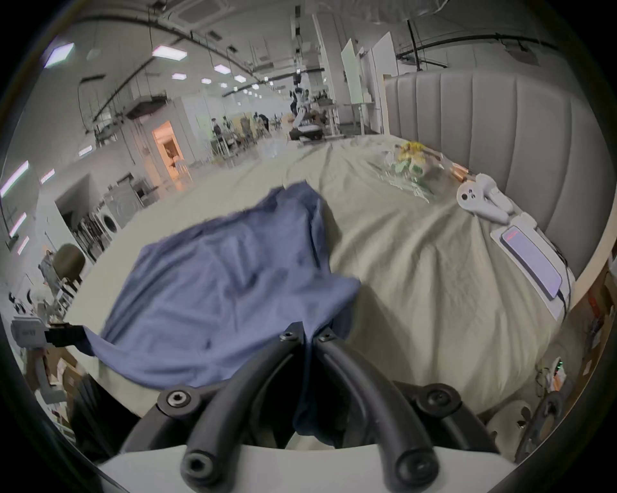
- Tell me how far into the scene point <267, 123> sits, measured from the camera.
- The camera is 542.2 centimetres from point <267, 123>.
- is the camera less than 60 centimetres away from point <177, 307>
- Yep
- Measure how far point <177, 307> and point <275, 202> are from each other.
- I'd say 29.4 centimetres.
